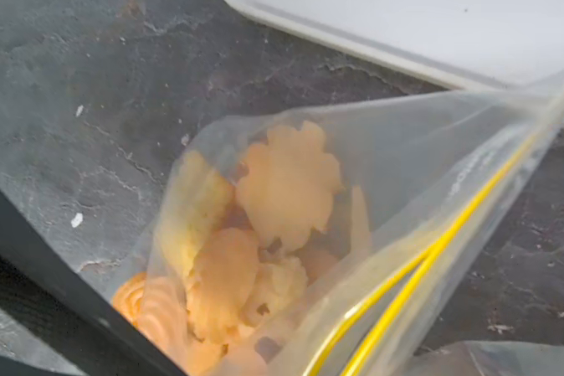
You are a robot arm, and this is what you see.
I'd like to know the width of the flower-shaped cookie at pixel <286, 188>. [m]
0.040 meters
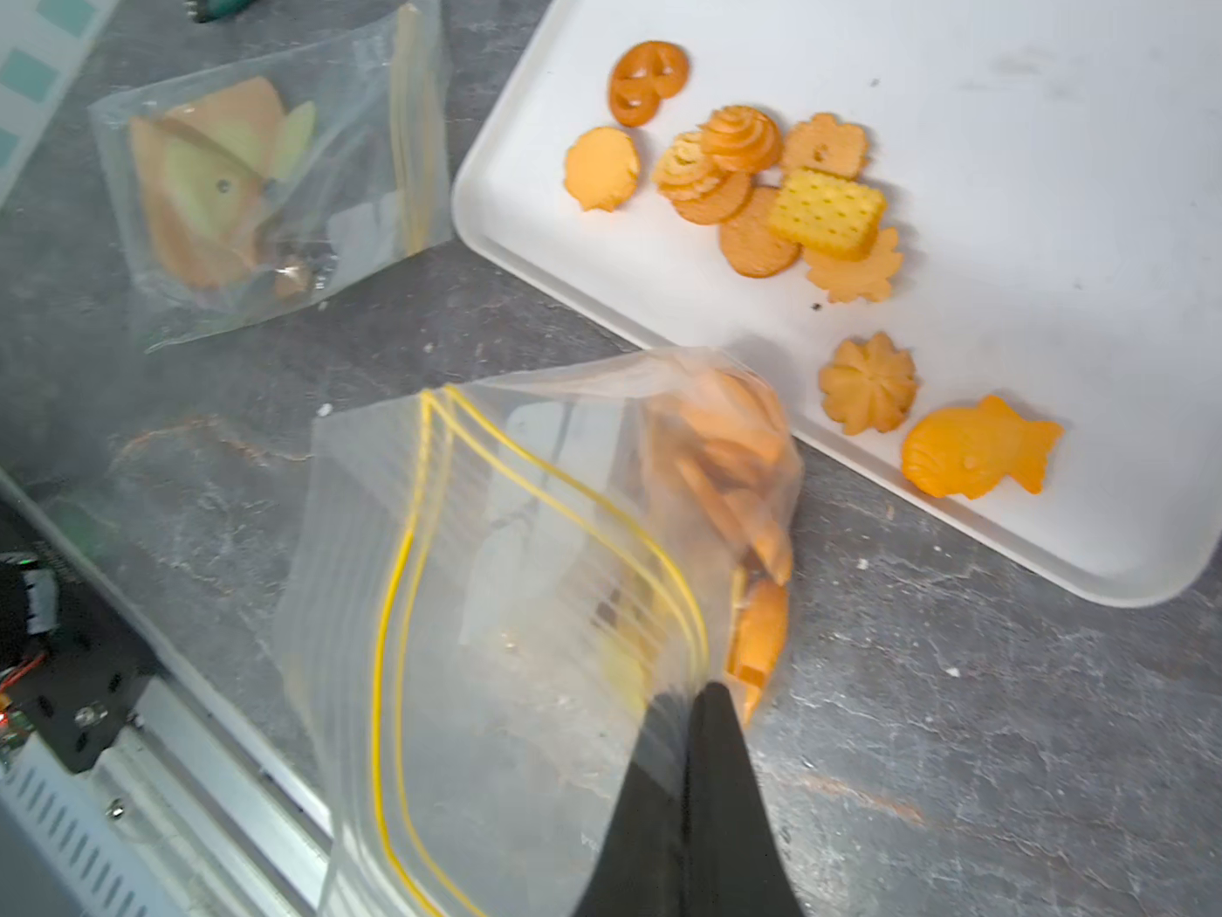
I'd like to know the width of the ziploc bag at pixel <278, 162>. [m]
0.204 meters
